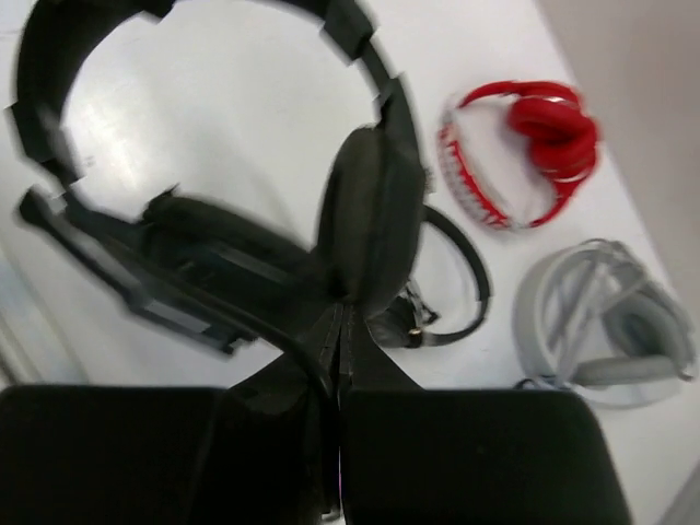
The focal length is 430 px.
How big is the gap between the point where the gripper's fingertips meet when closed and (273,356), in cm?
26.8

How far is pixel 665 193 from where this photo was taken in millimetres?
593

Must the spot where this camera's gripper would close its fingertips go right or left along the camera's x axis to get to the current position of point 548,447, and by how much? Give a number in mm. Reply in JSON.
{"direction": "right", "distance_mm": 19}

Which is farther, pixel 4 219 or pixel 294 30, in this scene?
pixel 294 30

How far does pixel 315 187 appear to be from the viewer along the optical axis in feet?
1.43

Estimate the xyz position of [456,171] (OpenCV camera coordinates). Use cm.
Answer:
(10.9, -9.9, 48.4)

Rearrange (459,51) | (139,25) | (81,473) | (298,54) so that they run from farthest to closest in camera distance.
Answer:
(459,51) > (298,54) > (139,25) > (81,473)

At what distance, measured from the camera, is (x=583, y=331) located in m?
0.50

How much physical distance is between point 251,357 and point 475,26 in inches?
19.30

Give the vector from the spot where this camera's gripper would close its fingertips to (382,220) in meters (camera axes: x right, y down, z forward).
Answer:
(0.014, -0.034, 0.014)

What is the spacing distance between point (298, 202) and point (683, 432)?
64.5 cm

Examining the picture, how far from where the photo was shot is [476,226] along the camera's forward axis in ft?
1.68

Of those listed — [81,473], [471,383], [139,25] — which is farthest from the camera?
[471,383]

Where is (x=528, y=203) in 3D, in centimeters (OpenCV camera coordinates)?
(21.7, -7.1, 55.0)

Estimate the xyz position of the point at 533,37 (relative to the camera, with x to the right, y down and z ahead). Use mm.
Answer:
(243, -310, 595)

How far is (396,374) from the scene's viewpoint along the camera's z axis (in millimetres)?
87

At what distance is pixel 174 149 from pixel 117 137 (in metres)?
0.05

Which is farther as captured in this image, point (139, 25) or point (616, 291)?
point (616, 291)

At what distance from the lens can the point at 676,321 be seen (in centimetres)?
49.8

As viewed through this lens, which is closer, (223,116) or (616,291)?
(223,116)

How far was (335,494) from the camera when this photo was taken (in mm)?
73

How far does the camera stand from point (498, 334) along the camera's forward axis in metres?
0.50

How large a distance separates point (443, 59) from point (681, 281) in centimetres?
48.3

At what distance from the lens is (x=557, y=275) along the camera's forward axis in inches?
20.00

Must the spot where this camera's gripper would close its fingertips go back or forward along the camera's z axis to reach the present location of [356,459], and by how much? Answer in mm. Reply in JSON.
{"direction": "back", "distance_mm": 119}

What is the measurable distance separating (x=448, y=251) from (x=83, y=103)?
14.97 inches

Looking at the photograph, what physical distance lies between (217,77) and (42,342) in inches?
10.82
